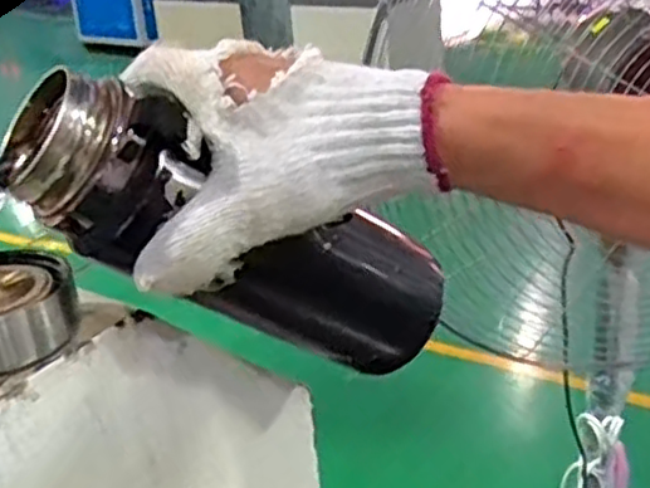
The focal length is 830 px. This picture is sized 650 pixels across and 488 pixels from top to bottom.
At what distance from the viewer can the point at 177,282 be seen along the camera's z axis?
34.8 centimetres

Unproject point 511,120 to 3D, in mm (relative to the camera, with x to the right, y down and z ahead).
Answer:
(74, -49, 326)

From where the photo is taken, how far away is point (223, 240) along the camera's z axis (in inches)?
13.39

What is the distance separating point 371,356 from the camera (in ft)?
1.503

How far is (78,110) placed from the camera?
34.1 cm

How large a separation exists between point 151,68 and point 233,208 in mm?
91

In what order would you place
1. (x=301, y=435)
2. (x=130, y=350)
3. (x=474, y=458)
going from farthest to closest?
1. (x=474, y=458)
2. (x=301, y=435)
3. (x=130, y=350)

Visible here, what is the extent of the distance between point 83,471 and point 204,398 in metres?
0.078

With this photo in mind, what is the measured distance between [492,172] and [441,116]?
0.031m

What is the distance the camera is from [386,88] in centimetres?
34.3

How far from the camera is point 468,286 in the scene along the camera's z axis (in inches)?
53.94

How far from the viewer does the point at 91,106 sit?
348mm

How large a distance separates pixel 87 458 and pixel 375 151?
188mm

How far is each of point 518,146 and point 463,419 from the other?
2461 millimetres

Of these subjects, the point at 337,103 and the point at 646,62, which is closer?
the point at 337,103

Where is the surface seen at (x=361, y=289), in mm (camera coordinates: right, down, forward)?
(20, 25, 447)

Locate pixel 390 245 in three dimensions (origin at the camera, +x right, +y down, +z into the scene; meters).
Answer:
(0.036, 0.001, 0.450)

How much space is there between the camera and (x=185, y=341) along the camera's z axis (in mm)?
416

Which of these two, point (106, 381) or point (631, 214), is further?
point (106, 381)

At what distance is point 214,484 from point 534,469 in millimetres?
2411

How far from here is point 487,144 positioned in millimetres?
329

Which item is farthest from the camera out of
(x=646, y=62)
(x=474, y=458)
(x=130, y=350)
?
(x=474, y=458)
